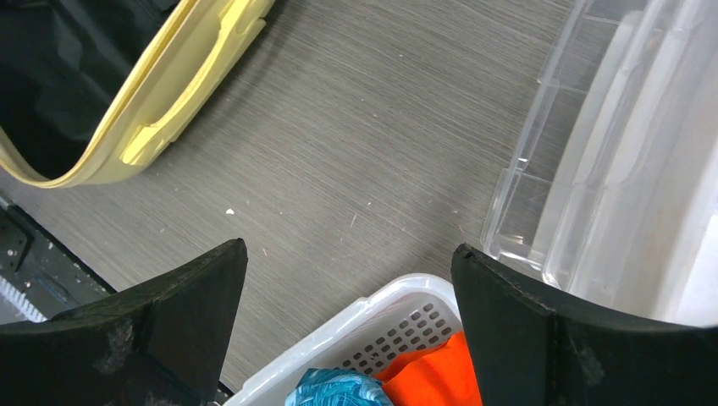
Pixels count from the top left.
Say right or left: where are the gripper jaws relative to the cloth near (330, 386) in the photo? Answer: right
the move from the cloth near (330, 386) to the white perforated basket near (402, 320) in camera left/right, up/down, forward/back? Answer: 2.7 inches right, 1.3 inches up and 2.7 inches forward
